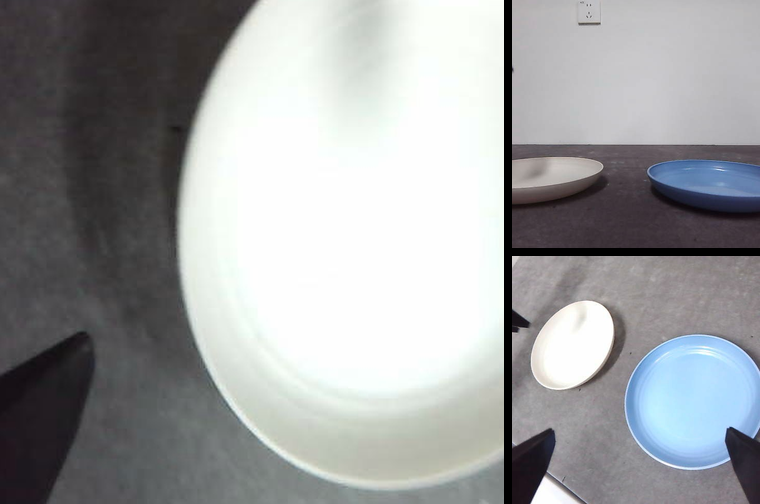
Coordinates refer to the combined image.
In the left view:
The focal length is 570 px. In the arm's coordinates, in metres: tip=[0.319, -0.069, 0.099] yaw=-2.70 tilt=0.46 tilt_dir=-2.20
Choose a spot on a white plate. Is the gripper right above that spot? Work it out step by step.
White plate: pixel (424, 194)
Spot straight below the gripper: (229, 274)
Offset right in the image ≈ 0.080 m
Offset up in the image ≈ 0.021 m
Image right, in the arm's axes = (cos(yaw), sin(yaw)) = (cos(-2.70), sin(-2.70)) = (-0.904, -0.427)
Image up, in the arm's axes = (-sin(yaw), cos(yaw)) = (0.427, -0.904)
Move = offset right × image right + offset up × image up = 0.080 × (-0.904, -0.427) + 0.021 × (0.427, -0.904) = (-0.063, -0.053) m
New position = tip + move = (0.319, -0.069) + (-0.063, -0.053) = (0.256, -0.122) m
Distance to move = √((-0.063)² + (-0.053)²) = 0.082 m
Lined up (within 0.02 m)? 0.082 ≥ 0.02, so no
